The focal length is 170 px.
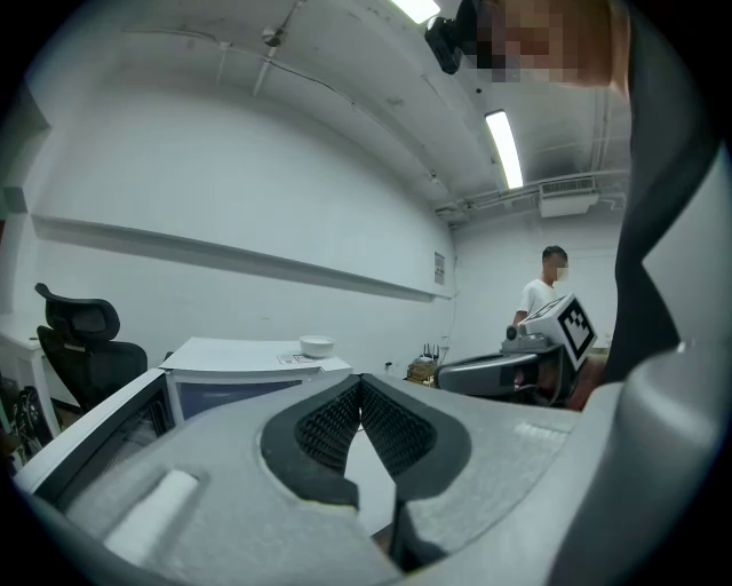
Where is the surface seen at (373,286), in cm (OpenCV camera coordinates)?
(13.0, -4.8, 205.8)

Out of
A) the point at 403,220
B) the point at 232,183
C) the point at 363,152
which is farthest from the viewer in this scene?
the point at 403,220

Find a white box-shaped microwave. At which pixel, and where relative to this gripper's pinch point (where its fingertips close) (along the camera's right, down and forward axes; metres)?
(246,372), offset (-0.247, 0.116, 0.189)

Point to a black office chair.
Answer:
(86, 343)

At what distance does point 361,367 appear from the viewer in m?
1.941

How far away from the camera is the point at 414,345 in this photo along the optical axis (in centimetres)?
260.6

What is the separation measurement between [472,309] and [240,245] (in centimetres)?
361.6

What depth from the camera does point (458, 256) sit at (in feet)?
10.881

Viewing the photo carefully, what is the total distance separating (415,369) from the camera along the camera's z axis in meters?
2.442

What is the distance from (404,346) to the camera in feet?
8.031

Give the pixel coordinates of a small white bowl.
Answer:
(316, 343)

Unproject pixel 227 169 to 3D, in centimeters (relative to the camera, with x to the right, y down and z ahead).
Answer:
(-102.5, -91.6, 94.9)

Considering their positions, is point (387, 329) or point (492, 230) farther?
point (492, 230)

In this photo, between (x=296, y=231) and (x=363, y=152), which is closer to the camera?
(x=296, y=231)

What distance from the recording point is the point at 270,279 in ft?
4.344

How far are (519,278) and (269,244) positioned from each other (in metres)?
3.639

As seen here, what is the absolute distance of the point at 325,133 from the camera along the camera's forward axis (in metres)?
1.475

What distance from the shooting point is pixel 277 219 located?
1.231 m

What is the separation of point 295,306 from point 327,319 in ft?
1.152

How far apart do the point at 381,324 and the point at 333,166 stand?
1.890 meters
